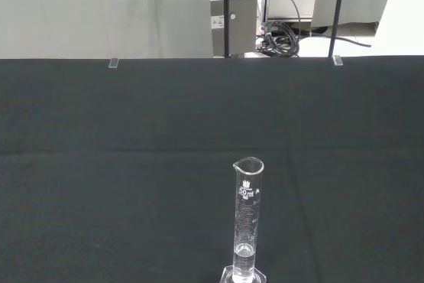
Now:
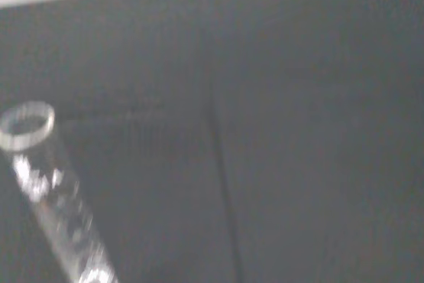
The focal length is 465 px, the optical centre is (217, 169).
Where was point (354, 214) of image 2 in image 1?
[388, 233]
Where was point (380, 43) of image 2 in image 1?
[409, 117]
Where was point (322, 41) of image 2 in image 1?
[366, 111]
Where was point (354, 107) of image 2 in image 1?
[390, 162]
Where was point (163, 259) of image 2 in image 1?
[266, 248]
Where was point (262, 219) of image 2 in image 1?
[328, 231]
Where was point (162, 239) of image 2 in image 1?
[263, 236]
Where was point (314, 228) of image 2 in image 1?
[362, 239]
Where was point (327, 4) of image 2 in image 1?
[370, 82]
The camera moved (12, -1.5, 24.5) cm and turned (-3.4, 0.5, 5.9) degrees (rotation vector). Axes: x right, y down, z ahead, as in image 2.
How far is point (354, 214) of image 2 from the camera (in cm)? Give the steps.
Match in image 1: (388, 233)
Lens distortion: small
Without the rotation = (388, 233) rotated by (3.4, -0.5, -5.9) degrees = (387, 187)
Disparity in x = 387 - 354 = 33 px
Pixels from centre = 387 - 217 = 170 px
Depth = (focal length * move right - pixels from centre * move ahead) / disparity = (465 * 12 - 170 * 24.5) / 33 = (5580 - 4165) / 33 = 1415 / 33 = 42.9 cm
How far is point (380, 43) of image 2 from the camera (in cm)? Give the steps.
Match in image 1: (409, 117)
Lens distortion: small
Without the rotation = (409, 117) rotated by (3.4, -0.5, -5.9) degrees = (398, 70)
Disparity in y = 70 - 43 = 27 px
Pixels from centre = 70 - 169 = -99 px
Depth = (focal length * move down - pixels from centre * move ahead) / disparity = (465 * (-1.5) - (-99) * 24.5) / 27 = (-697.5 - (-2425.5)) / 27 = 1728 / 27 = 64.0 cm
